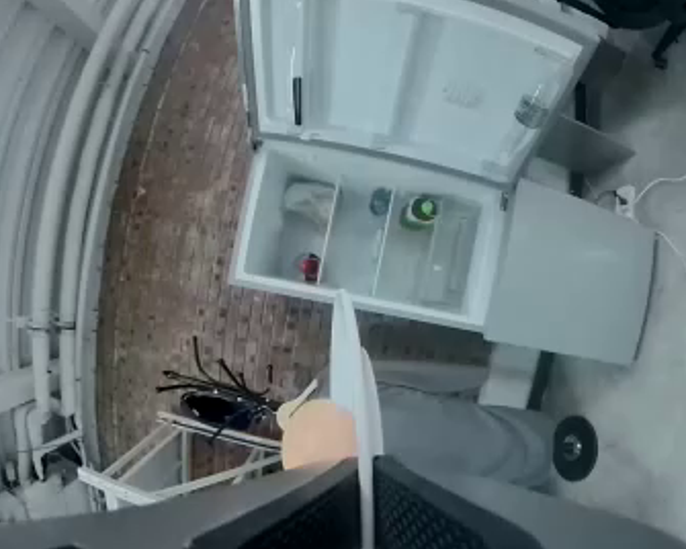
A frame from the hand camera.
does the spot at (555, 459) sit closer to the lens than the spot at (177, 240) does
Yes or no?
yes
Ranking the spot at (447, 371) and the spot at (197, 58) by distance from the camera, which comes out farther?
the spot at (197, 58)
Find the distance between the spot at (177, 240) and the spot at (142, 193). Roughly is fine.
36cm
Tell me the distance between the camera and the spot at (480, 89). Roughly is fine.
64cm
How far are the spot at (555, 459) and the spot at (480, 89) from each other? Roughly is fine.
156cm
depth from camera for the spot at (142, 193)
Roughly is fine.
155cm
the spot at (621, 330) further than 44cm from cam
Yes or no?
yes
Find the real distance, not the image one, between the spot at (621, 330) and the spot at (197, 58). Roughly is fine.
241cm
